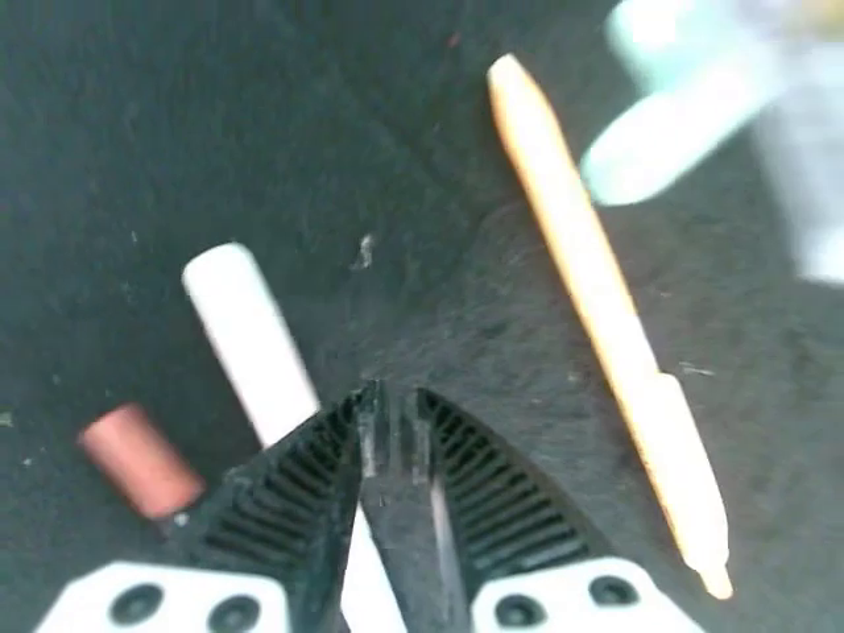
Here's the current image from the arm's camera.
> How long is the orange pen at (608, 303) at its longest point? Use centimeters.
16.2 centimeters.
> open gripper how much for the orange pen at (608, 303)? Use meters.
Best guess: 0.015 meters.
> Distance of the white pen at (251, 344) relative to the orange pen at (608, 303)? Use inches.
3.7 inches or so.
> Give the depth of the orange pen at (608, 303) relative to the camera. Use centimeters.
Looks like 15.8 centimeters.
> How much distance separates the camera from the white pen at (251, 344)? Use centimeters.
Roughly 15.2 centimeters from the viewpoint.
